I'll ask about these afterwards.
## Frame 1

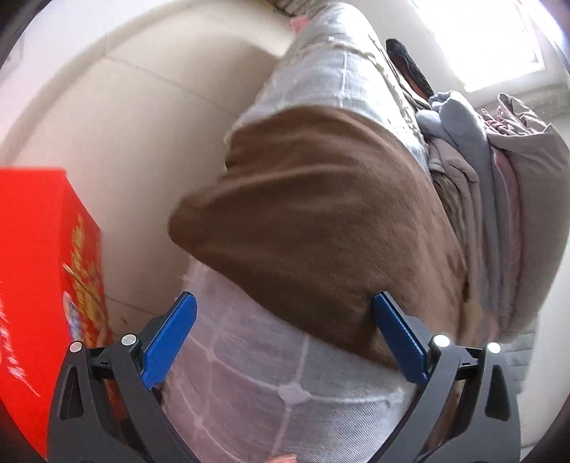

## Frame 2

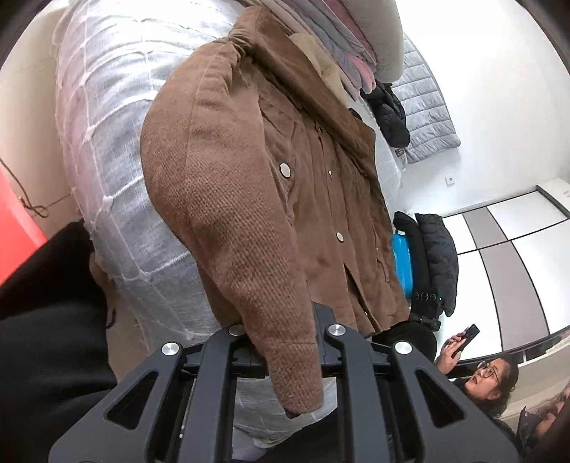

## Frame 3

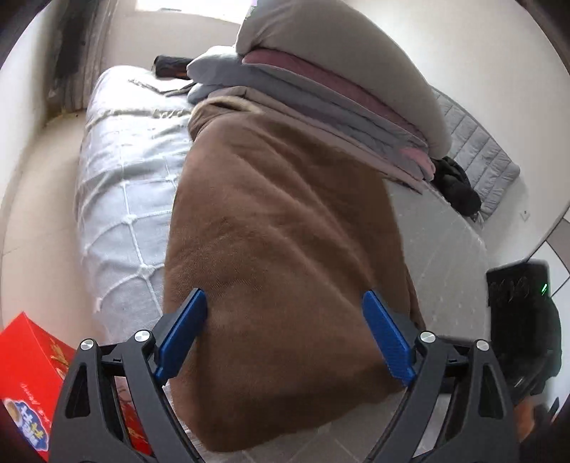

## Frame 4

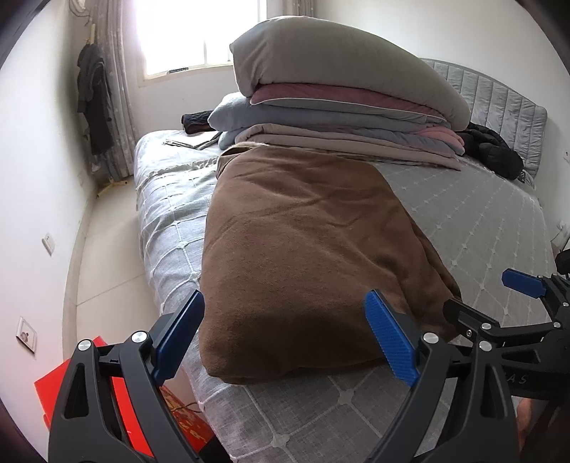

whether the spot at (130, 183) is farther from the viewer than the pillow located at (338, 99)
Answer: yep
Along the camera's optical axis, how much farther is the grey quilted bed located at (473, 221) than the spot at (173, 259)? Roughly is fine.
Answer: 0.10 m
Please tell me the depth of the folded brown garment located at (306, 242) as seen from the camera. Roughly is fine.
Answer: 0.19 m
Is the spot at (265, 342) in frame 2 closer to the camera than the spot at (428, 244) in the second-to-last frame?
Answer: yep
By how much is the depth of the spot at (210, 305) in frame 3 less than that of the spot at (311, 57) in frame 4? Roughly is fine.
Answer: 0.36 m
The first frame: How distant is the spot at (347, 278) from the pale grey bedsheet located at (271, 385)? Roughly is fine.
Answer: 0.06 m
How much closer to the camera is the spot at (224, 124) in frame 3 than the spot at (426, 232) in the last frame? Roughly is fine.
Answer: 0.16 m
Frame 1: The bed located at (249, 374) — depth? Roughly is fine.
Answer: 0.10 m
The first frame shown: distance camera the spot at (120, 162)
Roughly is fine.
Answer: 0.40 m
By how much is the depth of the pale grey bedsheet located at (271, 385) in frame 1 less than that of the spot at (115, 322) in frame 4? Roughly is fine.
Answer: 0.56 m
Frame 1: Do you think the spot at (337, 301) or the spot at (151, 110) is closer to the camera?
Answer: the spot at (337, 301)
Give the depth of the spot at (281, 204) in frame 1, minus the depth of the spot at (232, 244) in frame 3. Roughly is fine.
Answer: -0.02 m
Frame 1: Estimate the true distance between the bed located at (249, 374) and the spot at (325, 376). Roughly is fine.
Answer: 0.04 m
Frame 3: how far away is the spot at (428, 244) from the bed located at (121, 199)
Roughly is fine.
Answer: 0.68 m
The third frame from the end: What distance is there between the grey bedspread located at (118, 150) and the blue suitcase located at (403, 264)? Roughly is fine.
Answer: 0.91 m
